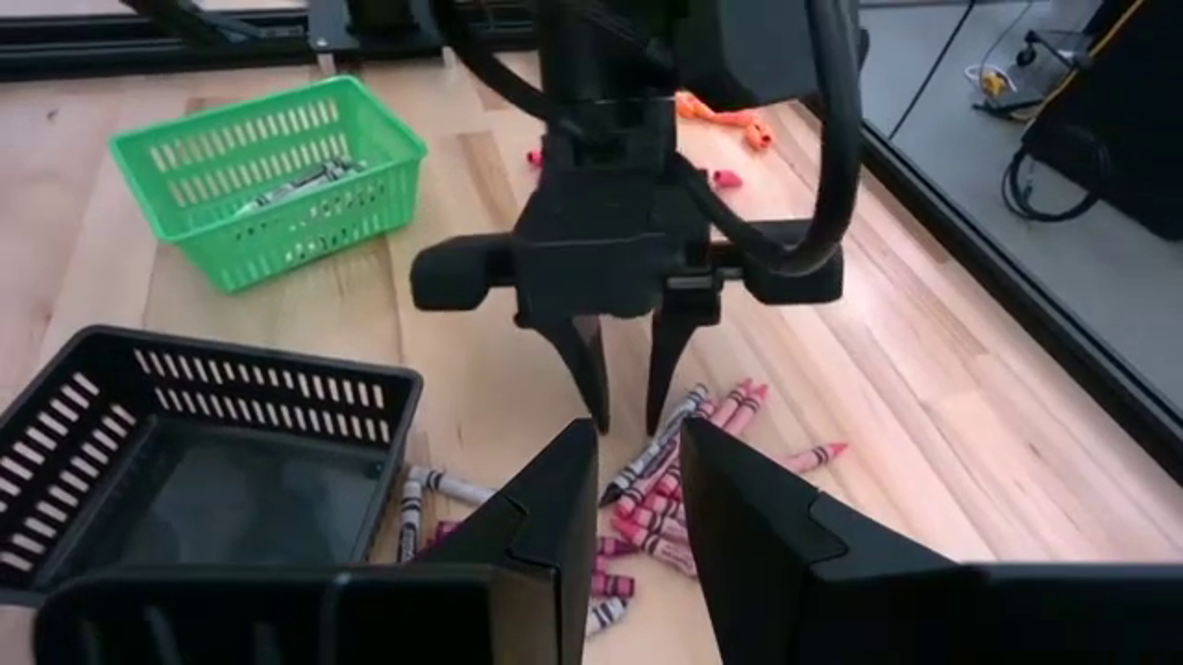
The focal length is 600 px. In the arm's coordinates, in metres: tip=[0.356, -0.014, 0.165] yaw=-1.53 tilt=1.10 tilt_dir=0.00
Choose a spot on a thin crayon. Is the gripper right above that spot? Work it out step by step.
Thin crayon: pixel (413, 488)
Going straight down, the gripper lands: below the image
Error right in the image ~ -0.081 m
Error up in the image ~ 0.074 m
Image right, in the arm's axes = (cos(yaw), sin(yaw)) = (cos(-1.53), sin(-1.53)) = (0.041, -0.999)
Image up, in the arm's axes = (-sin(yaw), cos(yaw)) = (0.999, 0.041)
Move = error right * image right + error up * image up = -0.081 * (0.041, -0.999) + 0.074 * (0.999, 0.041) = (0.071, 0.084) m
Target = tip + move = (0.356, -0.014) + (0.071, 0.084) = (0.427, 0.070) m
Distance to move = sqrt(0.071**2 + 0.084**2) = 0.110 m
Lined up (within 0.02 m)? 0.110 >= 0.02, so no
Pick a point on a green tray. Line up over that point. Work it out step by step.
Green tray: pixel (207, 159)
Going straight down, the gripper lands: below the image
Error right in the image ~ -0.250 m
Error up in the image ~ 0.284 m
Image right, in the arm's axes = (cos(yaw), sin(yaw)) = (cos(-1.53), sin(-1.53)) = (0.041, -0.999)
Image up, in the arm's axes = (-sin(yaw), cos(yaw)) = (0.999, 0.041)
Move = error right * image right + error up * image up = -0.250 * (0.041, -0.999) + 0.284 * (0.999, 0.041) = (0.273, 0.261) m
Target = tip + move = (0.356, -0.014) + (0.273, 0.261) = (0.629, 0.247) m
Distance to move = sqrt(0.273**2 + 0.261**2) = 0.378 m
Lined up already (within 0.02 m)? 0.378 >= 0.02, so no
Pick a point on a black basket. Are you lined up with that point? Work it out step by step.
Black basket: pixel (198, 451)
Going straight down, the gripper lands: below the image
Error right in the image ~ -0.187 m
Error up in the image ~ 0.092 m
Image right, in the arm's axes = (cos(yaw), sin(yaw)) = (cos(-1.53), sin(-1.53)) = (0.041, -0.999)
Image up, in the arm's axes = (-sin(yaw), cos(yaw)) = (0.999, 0.041)
Move = error right * image right + error up * image up = -0.187 * (0.041, -0.999) + 0.092 * (0.999, 0.041) = (0.084, 0.191) m
Target = tip + move = (0.356, -0.014) + (0.084, 0.191) = (0.440, 0.177) m
Distance to move = sqrt(0.084**2 + 0.191**2) = 0.209 m
Lined up (within 0.02 m)? 0.209 >= 0.02, so no
